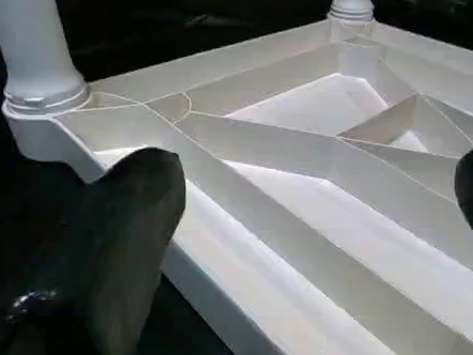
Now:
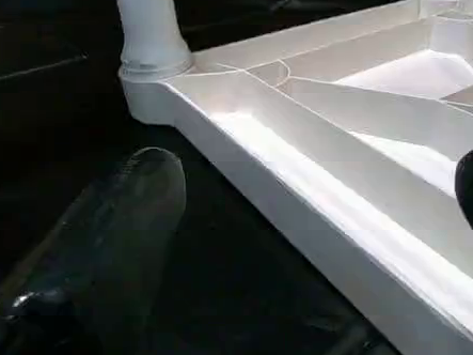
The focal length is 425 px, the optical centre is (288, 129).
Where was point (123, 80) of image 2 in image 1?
[7, 117]
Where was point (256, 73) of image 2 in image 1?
[156, 107]
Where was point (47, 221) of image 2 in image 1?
out of view
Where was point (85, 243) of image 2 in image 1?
on the gripper
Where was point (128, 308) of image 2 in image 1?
on the gripper
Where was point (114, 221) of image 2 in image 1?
on the gripper
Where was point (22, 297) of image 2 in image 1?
on the gripper
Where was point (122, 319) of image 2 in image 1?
on the gripper
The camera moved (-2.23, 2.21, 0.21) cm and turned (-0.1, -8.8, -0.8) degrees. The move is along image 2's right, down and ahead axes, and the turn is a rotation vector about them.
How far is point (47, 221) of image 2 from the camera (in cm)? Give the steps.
Match in image 1: out of view, so can't triangulate
Depth ~ 22.7 cm
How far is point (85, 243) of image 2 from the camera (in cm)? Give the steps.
Match in image 1: it moves with the camera, so can't triangulate
Depth ~ 6.2 cm
